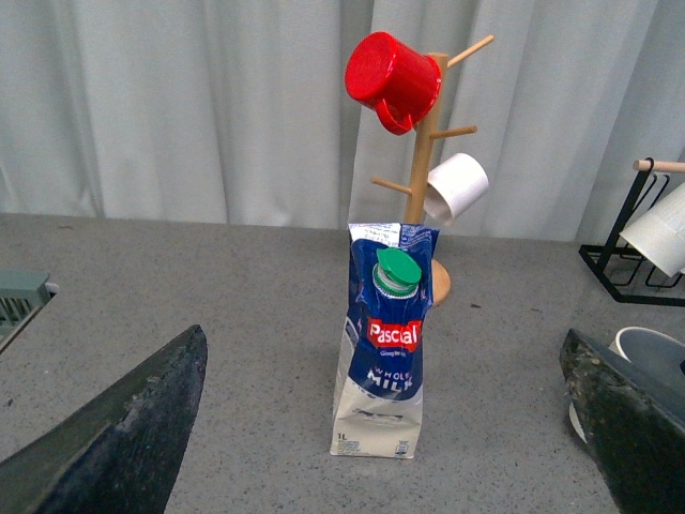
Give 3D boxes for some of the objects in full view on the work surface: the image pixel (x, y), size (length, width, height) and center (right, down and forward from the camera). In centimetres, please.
- blue and white milk carton: [378, 407], [7.3, 6.9, 20.0], [2.9, 8.5, 33.1] cm

